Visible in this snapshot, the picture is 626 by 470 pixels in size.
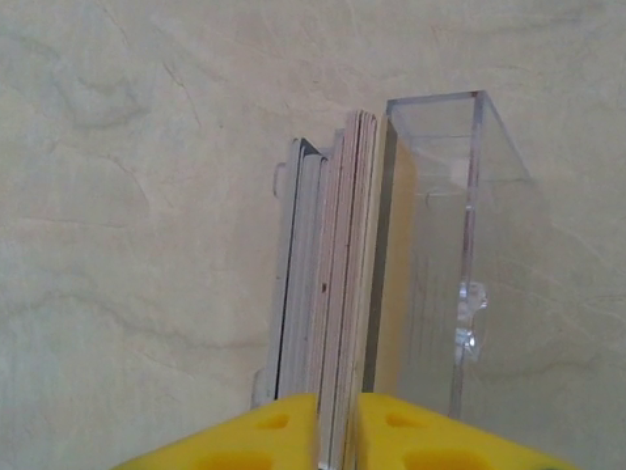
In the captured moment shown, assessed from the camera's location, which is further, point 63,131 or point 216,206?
point 63,131

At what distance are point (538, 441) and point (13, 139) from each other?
0.37 m

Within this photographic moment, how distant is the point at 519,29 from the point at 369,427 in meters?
0.18

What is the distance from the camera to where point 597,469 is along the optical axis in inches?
6.91

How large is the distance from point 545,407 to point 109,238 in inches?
9.60

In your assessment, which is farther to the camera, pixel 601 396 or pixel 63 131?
pixel 63 131

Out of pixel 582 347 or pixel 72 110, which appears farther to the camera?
pixel 72 110

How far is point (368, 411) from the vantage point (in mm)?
81

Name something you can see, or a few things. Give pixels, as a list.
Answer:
- clear plastic rack (452, 252)

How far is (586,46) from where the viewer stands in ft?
0.62

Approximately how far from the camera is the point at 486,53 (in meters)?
0.21

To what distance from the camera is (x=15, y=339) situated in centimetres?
33.8

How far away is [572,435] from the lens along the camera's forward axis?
180 millimetres

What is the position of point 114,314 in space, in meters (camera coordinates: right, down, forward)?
(-0.113, 0.045, 0.296)

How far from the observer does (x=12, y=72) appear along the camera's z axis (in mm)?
369

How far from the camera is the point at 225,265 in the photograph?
261mm

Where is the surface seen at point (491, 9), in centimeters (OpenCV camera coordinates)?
(7.4, -9.3, 20.8)

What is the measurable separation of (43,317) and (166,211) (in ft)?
0.39
